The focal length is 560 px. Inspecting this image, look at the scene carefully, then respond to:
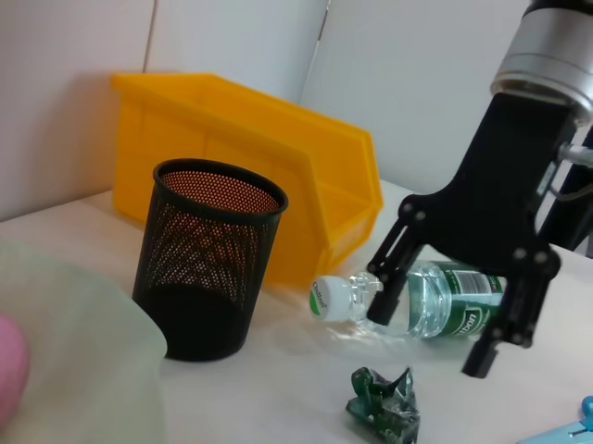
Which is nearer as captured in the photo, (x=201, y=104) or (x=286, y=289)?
(x=286, y=289)

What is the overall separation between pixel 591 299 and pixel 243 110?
1.375 feet

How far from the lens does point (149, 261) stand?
1.079ft

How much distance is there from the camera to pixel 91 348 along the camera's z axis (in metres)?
0.274

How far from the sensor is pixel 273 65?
0.755m

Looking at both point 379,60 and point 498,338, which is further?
point 379,60

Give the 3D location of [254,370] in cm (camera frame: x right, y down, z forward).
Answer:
(-2.2, 9.1, 35.1)

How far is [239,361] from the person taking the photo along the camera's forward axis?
0.356m

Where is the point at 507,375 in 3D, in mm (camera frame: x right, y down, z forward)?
(162, 113, 426)

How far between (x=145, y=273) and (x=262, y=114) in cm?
25.7

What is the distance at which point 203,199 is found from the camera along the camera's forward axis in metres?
0.380

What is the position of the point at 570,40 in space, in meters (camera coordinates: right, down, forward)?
(0.130, -0.085, 0.264)

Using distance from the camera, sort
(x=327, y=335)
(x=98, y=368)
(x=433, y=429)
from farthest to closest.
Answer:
(x=327, y=335) > (x=433, y=429) > (x=98, y=368)

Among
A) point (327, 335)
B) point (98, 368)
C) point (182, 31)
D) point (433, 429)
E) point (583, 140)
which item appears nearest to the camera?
point (98, 368)

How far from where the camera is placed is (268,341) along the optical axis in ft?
1.256

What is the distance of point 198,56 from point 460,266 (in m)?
0.343

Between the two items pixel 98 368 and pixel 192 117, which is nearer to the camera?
pixel 98 368

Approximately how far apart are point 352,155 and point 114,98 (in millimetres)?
218

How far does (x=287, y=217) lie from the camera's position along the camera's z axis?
418mm

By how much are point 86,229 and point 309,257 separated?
0.184 meters

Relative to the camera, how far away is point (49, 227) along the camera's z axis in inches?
17.63

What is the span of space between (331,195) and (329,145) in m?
0.047

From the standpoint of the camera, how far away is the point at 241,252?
1.050 ft
